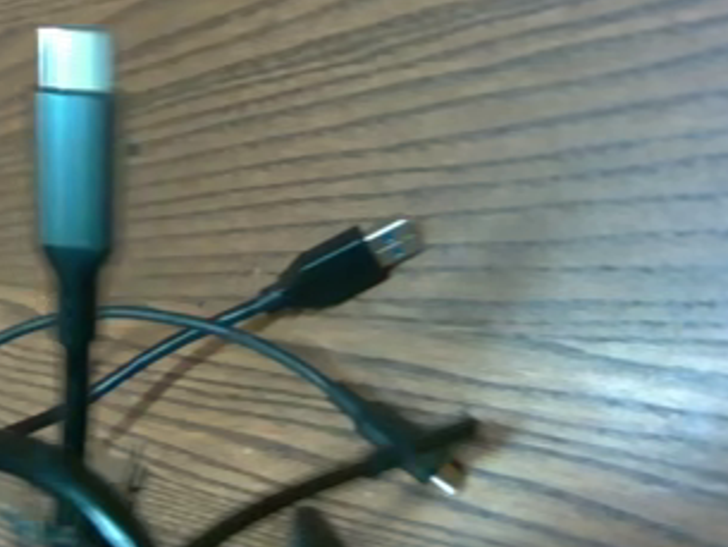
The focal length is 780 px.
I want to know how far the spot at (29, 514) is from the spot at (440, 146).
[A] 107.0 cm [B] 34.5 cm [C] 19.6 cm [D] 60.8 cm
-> [C]
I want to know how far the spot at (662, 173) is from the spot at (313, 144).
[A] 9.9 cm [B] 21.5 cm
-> [A]
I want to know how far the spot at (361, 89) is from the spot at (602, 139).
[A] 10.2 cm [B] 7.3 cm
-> [B]
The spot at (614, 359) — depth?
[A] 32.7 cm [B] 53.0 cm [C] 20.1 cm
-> [C]
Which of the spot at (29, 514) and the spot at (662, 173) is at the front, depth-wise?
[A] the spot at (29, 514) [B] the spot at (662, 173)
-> [B]
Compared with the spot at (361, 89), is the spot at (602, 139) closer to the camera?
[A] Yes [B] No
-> [A]
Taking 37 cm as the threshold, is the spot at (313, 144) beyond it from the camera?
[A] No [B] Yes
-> [A]
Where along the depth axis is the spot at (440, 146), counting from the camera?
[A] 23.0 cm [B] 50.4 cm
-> [A]
